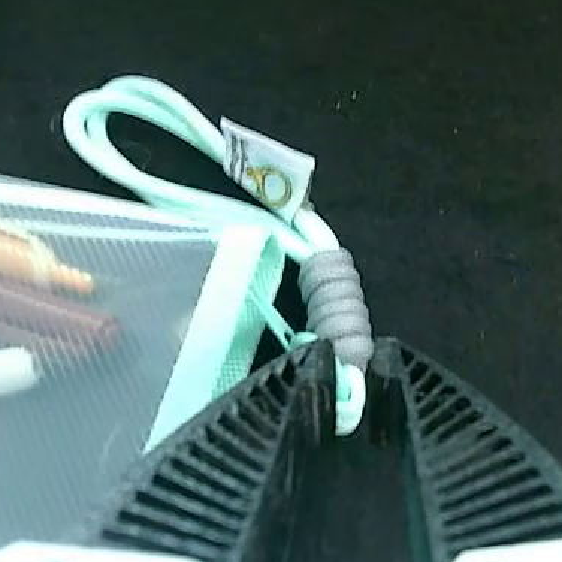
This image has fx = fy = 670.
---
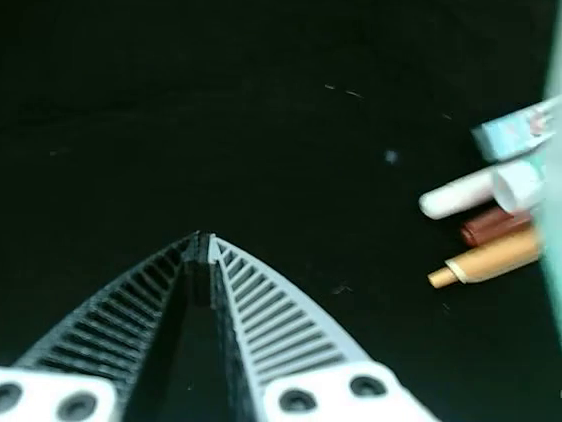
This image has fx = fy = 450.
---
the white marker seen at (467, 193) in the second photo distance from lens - 20.9 centimetres.
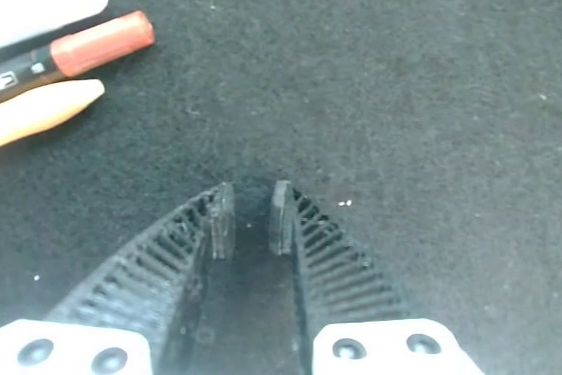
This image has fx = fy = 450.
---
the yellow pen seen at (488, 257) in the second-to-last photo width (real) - 1.5 centimetres.
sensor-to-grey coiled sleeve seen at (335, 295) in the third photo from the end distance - 16.5 centimetres.
